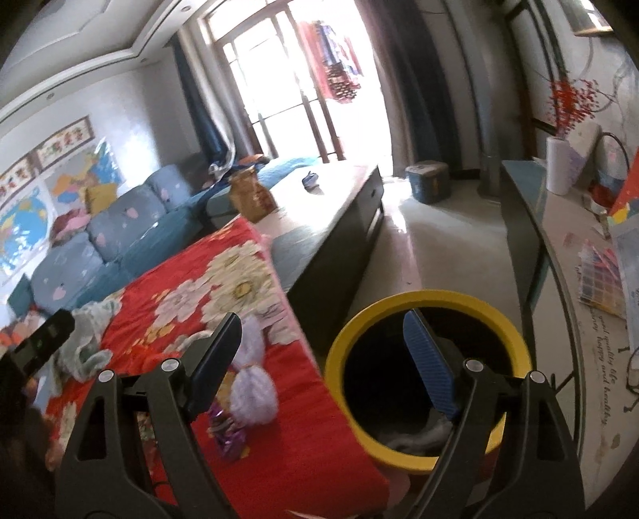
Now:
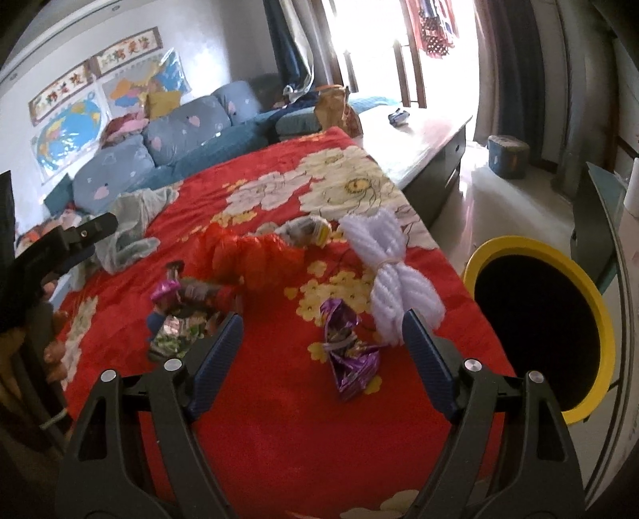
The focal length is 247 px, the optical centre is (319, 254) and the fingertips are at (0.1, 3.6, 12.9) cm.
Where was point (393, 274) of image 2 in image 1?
[244, 377]
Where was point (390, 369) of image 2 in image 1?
[255, 441]
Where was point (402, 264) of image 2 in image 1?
[254, 367]
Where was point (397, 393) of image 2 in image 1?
[259, 457]
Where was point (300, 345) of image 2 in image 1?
[201, 429]
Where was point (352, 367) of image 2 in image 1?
[226, 441]
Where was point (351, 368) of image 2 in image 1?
[225, 442]
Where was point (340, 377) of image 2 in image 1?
[223, 448]
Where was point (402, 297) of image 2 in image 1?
[246, 396]
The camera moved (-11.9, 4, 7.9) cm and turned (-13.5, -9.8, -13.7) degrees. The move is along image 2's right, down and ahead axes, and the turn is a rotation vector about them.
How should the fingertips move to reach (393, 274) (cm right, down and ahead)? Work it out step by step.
Match in image 1: (244, 377)
Lens distortion: too large to triangulate
Depth ≈ 18.7 cm
Right of the camera ≈ 5.8 cm
Down from the camera ≈ 1.6 cm
From the fingertips = (right, down, depth) - fingertips = (5.8, 1.6, 18.7) - (0.1, 3.6, 12.9) = (5.7, -2.0, 5.8) cm
Between the fingers? no
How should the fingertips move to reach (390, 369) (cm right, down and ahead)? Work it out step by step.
Match in image 1: (255, 441)
Lens distortion: too large to triangulate
Depth ≈ 16.0 cm
Right of the camera ≈ 5.2 cm
Down from the camera ≈ 8.4 cm
From the fingertips = (right, down, depth) - fingertips = (5.2, 8.4, 16.0) - (0.1, 3.6, 12.9) = (5.1, 4.8, 3.1) cm
Between the fingers? no
